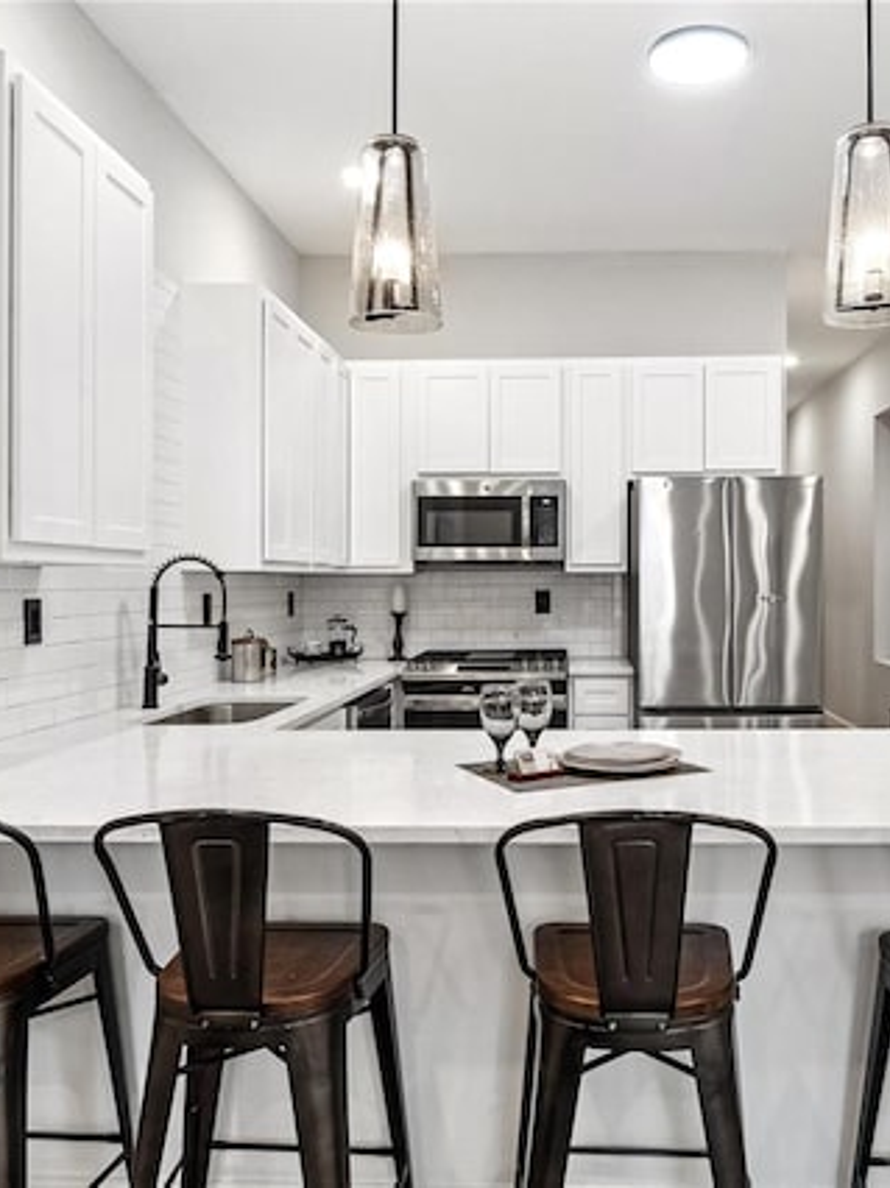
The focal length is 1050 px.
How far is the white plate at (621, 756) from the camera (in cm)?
216.0
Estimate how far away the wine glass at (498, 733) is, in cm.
206.2
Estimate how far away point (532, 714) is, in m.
2.09
